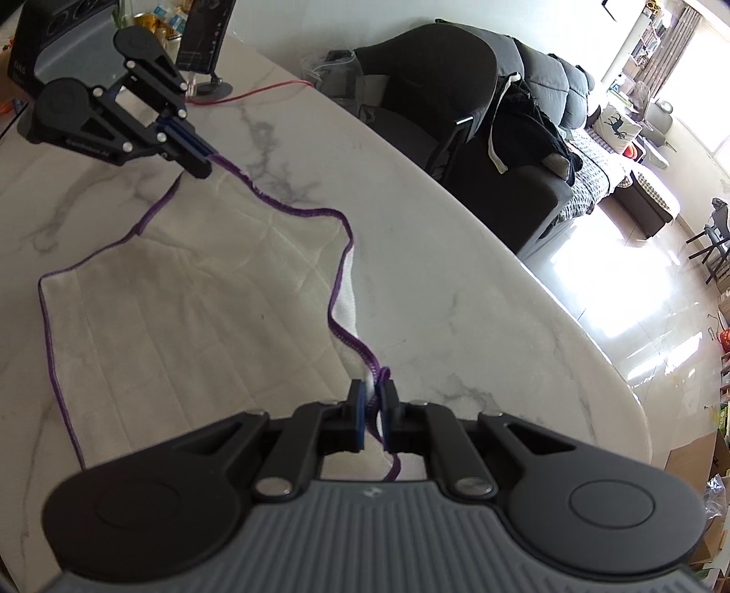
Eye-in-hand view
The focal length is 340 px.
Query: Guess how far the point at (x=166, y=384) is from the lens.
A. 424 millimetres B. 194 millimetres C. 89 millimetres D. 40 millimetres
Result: B
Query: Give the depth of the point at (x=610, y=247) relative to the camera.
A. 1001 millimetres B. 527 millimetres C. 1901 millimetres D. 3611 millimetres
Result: C
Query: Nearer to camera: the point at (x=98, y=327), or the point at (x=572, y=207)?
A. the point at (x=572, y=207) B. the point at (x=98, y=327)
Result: B
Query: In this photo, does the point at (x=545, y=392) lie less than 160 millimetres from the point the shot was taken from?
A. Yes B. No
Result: B
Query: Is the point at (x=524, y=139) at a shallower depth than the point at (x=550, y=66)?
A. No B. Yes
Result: B
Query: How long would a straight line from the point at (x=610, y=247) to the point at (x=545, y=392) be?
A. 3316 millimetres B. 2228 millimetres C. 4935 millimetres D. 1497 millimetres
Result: B
